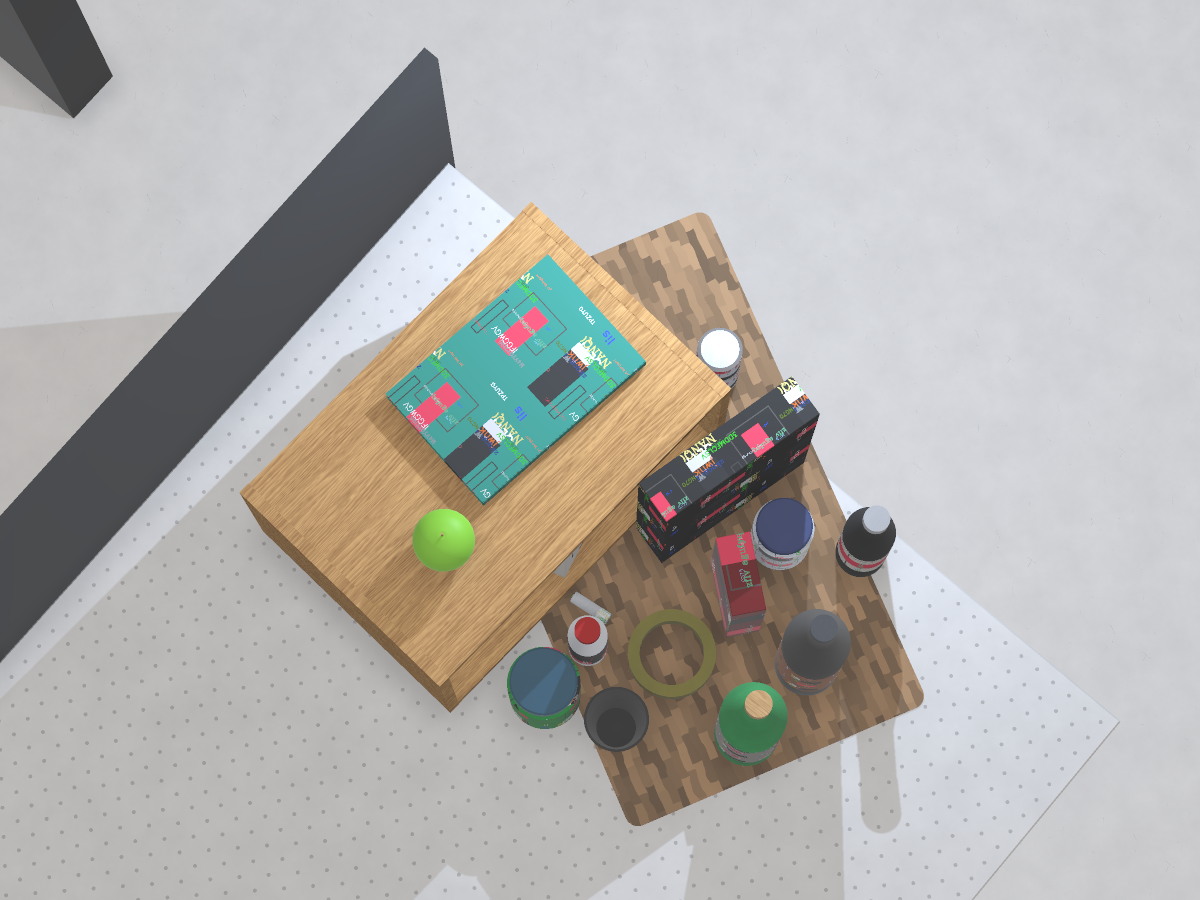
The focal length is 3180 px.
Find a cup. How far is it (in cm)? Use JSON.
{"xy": [616, 719], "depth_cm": 374.5}
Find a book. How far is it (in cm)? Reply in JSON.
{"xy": [515, 379], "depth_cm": 355.2}
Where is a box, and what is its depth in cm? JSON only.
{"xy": [725, 469], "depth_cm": 351.7}
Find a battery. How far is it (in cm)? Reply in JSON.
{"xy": [590, 607], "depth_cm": 376.0}
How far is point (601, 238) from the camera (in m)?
4.580
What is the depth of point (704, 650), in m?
3.741
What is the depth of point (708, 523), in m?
3.740
